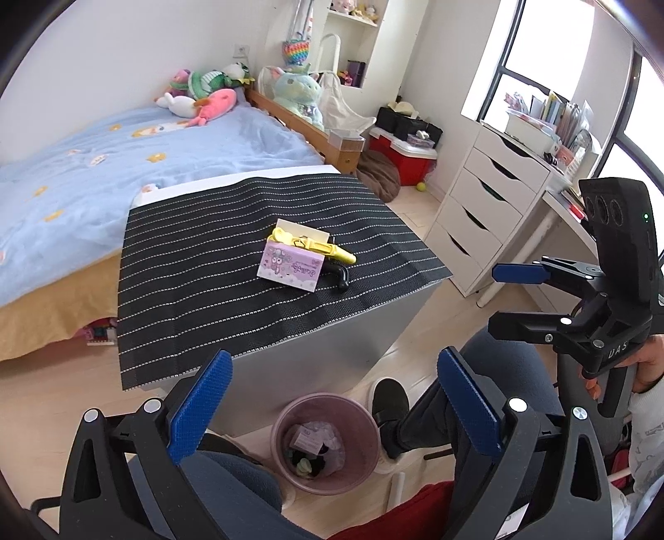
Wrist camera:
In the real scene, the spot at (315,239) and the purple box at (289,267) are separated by 53 millimetres, point to point.
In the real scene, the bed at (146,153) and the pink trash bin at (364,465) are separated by 1061 millimetres, point to point.
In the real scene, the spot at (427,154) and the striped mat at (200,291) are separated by 1650 millimetres, point to point.
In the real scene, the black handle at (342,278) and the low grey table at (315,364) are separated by 135 millimetres, point to point.
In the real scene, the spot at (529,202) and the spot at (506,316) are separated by 858 millimetres, point to point.
